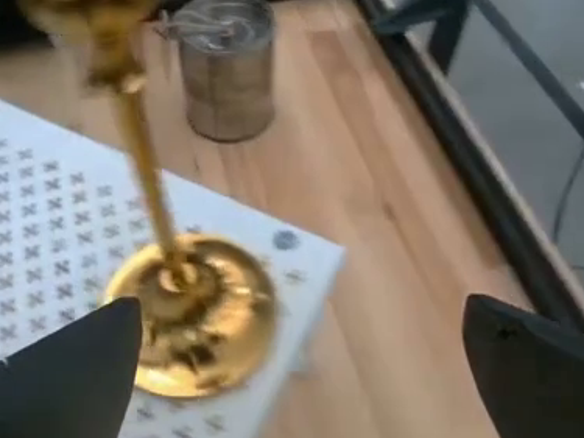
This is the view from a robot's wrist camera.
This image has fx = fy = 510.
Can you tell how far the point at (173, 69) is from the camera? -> 47.7cm.
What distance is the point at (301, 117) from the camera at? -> 45.0cm.
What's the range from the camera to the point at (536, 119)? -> 169.0cm.
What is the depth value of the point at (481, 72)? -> 181.7cm.
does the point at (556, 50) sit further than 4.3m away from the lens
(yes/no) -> No.
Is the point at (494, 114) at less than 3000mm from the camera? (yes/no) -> Yes.
